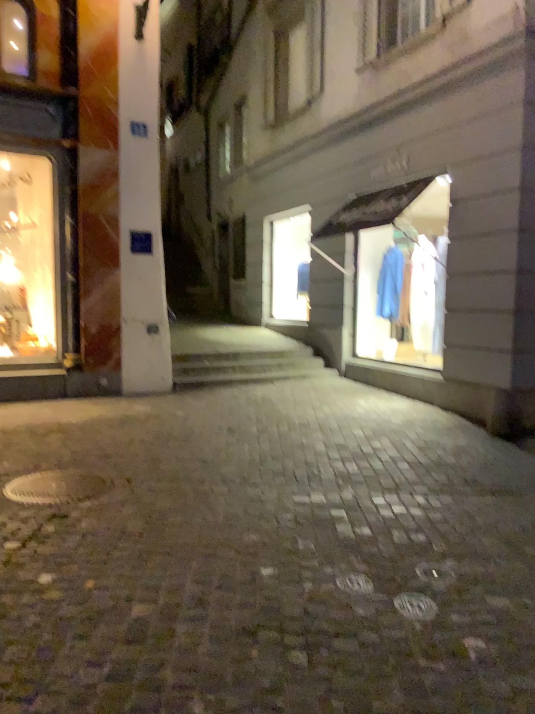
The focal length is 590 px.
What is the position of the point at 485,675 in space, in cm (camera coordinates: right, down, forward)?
(75, 112, 205)

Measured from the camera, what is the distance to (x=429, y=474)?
4.28 metres

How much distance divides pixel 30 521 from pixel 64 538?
345 mm

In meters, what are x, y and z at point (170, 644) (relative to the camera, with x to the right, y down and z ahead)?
(-0.36, 1.09, 2.19)

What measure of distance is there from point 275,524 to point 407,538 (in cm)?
71

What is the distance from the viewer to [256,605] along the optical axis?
8.09ft

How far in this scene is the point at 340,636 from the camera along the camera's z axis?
89.1 inches

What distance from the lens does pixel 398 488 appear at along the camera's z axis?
156 inches

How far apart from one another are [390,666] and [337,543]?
0.98 m

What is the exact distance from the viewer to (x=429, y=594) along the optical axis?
8.43 ft

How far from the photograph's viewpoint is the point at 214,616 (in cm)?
238

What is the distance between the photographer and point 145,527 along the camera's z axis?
3227 millimetres

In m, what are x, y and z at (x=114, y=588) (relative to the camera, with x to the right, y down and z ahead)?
(-0.66, 1.04, 2.57)

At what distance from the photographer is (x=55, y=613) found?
7.81 feet

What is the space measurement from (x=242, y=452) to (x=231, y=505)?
1174 mm

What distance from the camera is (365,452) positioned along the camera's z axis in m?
4.83
